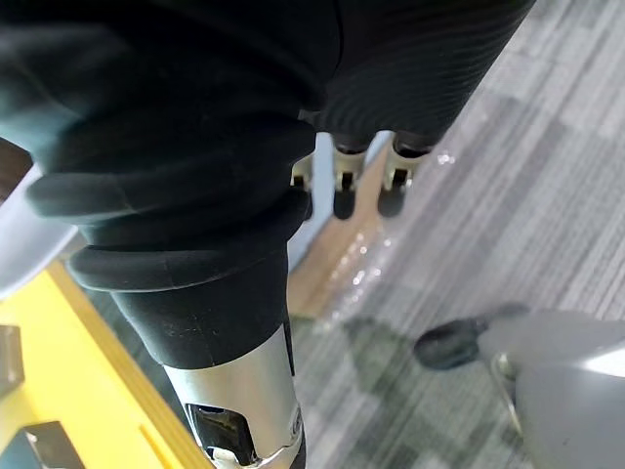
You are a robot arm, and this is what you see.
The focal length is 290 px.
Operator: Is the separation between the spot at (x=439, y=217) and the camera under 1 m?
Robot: yes
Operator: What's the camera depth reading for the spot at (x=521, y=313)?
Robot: around 0.455 m
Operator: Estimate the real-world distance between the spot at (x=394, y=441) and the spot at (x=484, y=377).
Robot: around 0.170 m
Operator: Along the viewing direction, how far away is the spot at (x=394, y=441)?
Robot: around 0.464 m
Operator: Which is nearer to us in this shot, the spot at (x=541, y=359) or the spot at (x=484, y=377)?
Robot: the spot at (x=541, y=359)
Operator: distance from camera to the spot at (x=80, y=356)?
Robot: around 0.455 m
